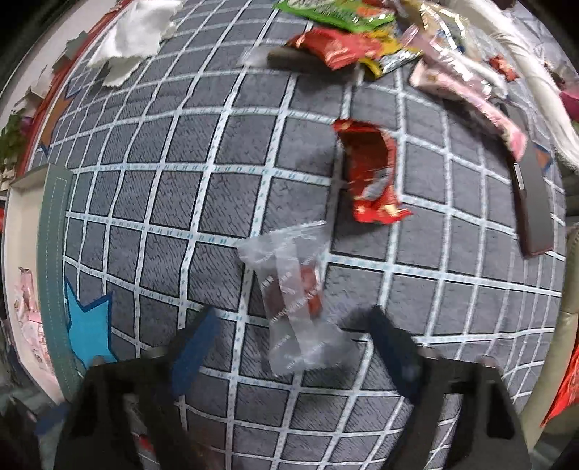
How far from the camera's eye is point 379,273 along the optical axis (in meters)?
0.109

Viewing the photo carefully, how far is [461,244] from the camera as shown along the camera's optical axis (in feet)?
0.353

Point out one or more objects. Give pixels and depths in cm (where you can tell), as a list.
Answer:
- clear plastic snack packet (293,289)
- white cloth (134,36)
- mat (181,181): 11.4 cm
- red torn snack packet (373,174)

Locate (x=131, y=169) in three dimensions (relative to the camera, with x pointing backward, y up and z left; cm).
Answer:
(-11.6, 5.2, 10.9)

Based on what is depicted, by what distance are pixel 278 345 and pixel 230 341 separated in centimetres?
2.6

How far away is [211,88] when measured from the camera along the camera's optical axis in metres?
0.116

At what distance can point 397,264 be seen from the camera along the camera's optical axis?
109 millimetres

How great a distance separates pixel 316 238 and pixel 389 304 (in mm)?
54

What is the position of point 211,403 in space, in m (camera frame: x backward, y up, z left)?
(-0.110, -0.102, 0.052)

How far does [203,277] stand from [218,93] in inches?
4.61

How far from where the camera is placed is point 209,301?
11.2 centimetres

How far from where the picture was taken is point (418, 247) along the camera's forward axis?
4.28 inches

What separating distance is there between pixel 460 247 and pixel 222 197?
0.143 meters

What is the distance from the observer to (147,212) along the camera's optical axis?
0.376 ft

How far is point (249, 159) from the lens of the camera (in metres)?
0.113
